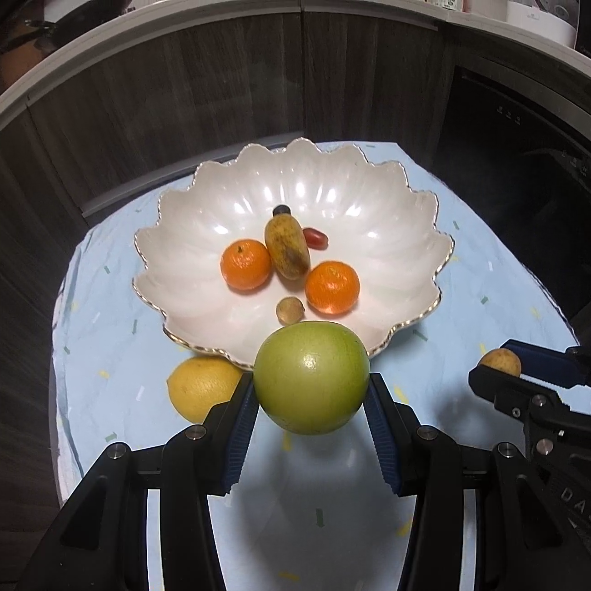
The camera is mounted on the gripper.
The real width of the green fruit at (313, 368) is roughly 4.4 cm.
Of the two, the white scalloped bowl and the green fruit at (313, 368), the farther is the white scalloped bowl.
